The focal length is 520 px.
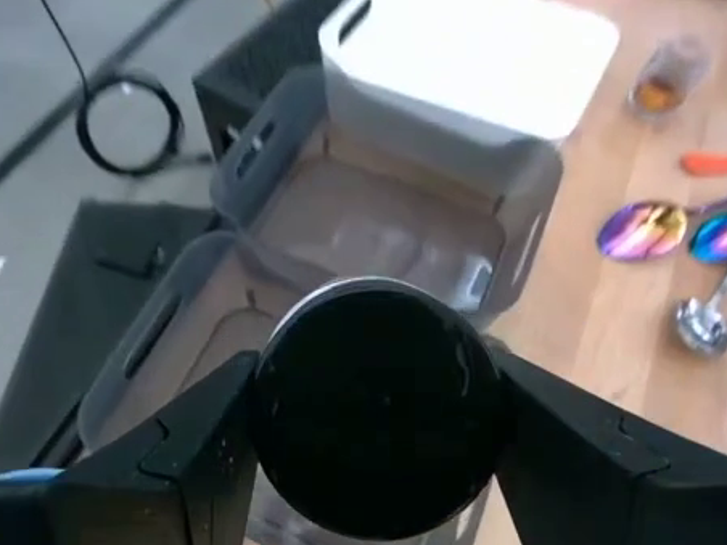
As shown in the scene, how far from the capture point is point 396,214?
40.9 cm

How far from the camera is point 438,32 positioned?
440mm

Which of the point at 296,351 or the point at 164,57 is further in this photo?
the point at 164,57

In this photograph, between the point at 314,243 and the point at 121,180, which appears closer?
the point at 314,243

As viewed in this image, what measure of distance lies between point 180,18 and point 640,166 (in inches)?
73.44

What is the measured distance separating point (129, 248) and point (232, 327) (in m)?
0.520

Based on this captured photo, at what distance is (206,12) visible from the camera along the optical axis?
73.38 inches

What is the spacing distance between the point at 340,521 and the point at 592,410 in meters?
0.045

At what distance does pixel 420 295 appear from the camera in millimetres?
92

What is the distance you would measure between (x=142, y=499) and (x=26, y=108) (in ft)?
6.451

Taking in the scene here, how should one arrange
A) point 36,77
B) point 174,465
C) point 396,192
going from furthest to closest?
1. point 36,77
2. point 396,192
3. point 174,465

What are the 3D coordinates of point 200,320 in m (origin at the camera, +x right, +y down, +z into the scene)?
(-0.110, 0.032, 0.340)

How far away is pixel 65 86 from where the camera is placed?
65.17 inches

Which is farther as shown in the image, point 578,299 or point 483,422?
point 578,299

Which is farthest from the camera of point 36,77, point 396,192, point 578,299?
point 36,77

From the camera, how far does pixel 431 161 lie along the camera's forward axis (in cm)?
41.1

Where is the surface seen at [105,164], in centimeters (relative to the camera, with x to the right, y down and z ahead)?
(-71.2, -29.7, 137.3)

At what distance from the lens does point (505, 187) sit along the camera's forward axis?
0.390 metres

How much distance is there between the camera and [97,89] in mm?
1298

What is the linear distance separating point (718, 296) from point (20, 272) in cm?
147.5

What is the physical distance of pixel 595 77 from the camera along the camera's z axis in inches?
14.81

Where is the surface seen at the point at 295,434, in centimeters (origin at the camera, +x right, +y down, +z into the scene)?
(-1.2, 2.8, 8.8)

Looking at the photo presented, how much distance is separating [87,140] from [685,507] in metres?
1.508
